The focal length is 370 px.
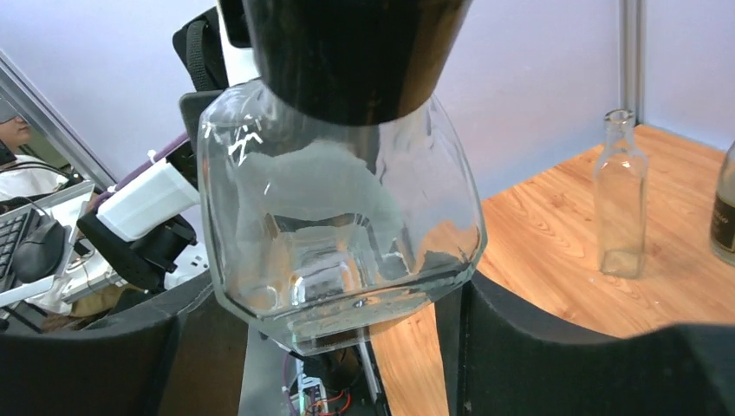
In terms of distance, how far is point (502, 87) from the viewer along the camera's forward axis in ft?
2.452

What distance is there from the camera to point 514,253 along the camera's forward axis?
66.5 cm

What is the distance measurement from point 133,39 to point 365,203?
0.665 metres

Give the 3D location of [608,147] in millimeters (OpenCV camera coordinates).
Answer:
(299, -71, 452)

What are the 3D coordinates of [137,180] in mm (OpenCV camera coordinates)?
(-226, -25, 370)

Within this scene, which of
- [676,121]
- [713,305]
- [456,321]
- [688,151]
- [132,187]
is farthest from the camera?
[676,121]

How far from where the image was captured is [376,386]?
0.565m

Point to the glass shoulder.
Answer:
(338, 225)

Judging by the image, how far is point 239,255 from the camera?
0.085 m

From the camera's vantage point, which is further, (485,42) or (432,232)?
(485,42)

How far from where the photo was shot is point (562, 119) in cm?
81.0

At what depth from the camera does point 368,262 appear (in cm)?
8.4

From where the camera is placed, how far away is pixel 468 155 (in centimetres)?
80.6

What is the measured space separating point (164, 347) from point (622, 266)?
62.0 centimetres

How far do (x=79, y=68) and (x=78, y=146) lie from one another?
0.425ft

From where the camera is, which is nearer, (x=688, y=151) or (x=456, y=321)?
(x=456, y=321)

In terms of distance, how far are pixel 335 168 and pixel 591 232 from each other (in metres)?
0.679

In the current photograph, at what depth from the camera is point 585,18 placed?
713mm
